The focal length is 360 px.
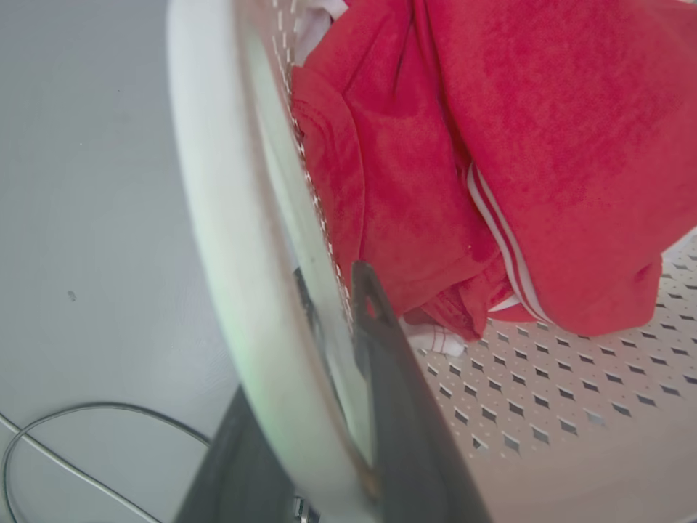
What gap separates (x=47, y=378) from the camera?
1.523 ft

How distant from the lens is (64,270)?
0.440 metres

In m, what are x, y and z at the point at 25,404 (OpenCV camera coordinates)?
(-0.449, 0.199, 0.469)

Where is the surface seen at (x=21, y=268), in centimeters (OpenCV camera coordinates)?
(-42.9, 1.0, 44.2)

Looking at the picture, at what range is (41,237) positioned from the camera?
1.428 ft

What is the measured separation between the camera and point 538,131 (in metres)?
0.157

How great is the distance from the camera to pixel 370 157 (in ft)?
0.570

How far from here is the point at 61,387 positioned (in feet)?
1.528

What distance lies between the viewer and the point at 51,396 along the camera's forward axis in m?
0.468

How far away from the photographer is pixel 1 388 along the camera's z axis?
463mm

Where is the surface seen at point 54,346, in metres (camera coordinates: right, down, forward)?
(-0.392, 0.115, 0.457)

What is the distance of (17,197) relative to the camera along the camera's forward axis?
424mm
